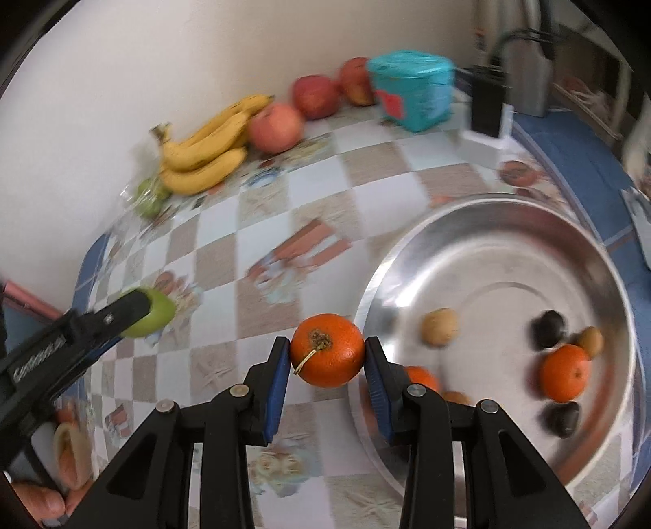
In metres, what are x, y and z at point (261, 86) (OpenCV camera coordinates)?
(-0.106, -0.324, 0.317)

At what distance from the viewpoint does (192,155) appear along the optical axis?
28.7 cm

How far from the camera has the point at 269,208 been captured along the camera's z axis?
26.1 cm

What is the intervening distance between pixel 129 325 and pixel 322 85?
0.35m

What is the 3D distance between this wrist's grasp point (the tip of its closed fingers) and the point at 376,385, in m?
0.04

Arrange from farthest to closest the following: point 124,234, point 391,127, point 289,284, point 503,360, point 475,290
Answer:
point 124,234, point 391,127, point 289,284, point 475,290, point 503,360

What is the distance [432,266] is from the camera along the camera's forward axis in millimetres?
173

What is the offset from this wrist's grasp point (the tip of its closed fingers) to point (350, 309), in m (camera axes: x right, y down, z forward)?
(0.019, -0.014, 0.060)

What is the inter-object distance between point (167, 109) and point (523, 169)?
54.6 cm

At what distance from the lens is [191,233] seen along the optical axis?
29.8 cm

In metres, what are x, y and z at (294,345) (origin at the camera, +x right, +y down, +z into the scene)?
(-0.014, 0.030, 0.111)

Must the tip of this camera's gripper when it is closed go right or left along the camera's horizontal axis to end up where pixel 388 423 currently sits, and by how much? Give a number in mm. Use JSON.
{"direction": "right", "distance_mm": 19}

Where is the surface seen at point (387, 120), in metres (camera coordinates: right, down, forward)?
(0.082, -0.205, 0.266)

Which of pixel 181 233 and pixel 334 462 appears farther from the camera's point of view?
pixel 181 233

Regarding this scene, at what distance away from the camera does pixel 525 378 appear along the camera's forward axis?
0.404 feet

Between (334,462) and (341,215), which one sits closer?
(334,462)

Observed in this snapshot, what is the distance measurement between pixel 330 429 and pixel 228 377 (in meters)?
0.10

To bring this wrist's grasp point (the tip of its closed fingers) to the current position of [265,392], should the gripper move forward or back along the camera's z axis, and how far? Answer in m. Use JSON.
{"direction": "back", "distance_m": 0.052}

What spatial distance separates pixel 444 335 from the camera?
0.14 meters

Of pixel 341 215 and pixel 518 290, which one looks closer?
pixel 518 290

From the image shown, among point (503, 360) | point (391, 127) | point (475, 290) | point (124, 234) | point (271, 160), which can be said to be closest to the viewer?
point (503, 360)

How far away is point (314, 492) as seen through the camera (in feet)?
0.45

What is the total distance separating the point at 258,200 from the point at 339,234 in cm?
11.8

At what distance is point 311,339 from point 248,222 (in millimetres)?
197

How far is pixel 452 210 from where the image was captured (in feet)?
0.51

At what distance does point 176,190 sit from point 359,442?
406mm

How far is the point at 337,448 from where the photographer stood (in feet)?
0.49
